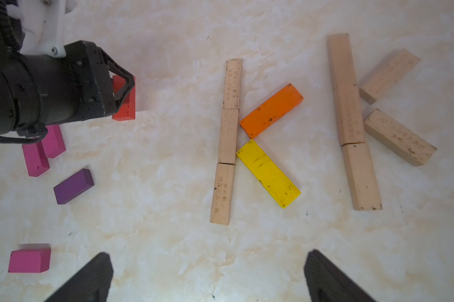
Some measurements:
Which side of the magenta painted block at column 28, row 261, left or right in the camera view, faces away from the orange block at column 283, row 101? left
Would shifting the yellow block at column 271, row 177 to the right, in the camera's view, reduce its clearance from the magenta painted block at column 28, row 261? no
